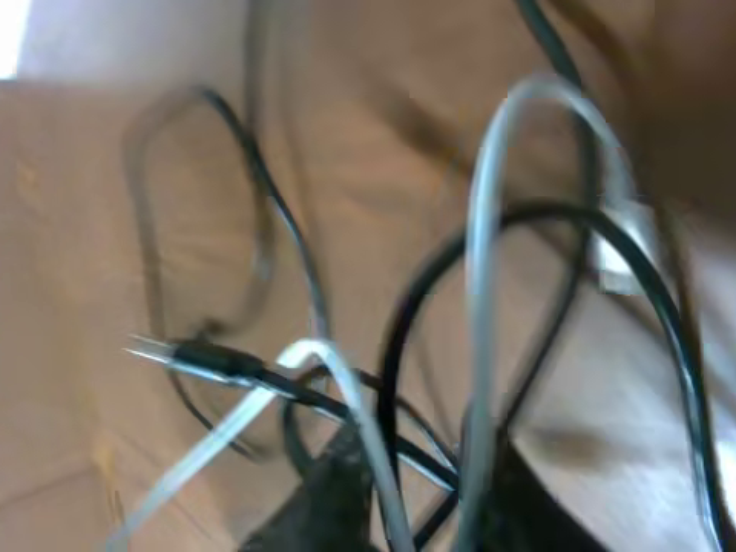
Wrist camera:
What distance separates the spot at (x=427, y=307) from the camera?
About 19.1 centimeters from the camera.
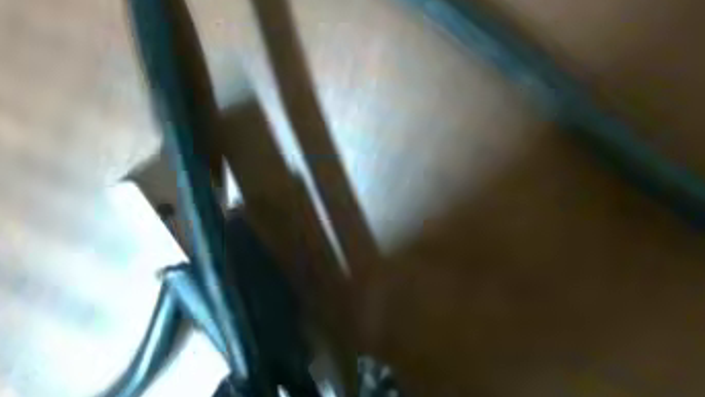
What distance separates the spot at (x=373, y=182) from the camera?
About 8.9 centimeters from the camera.
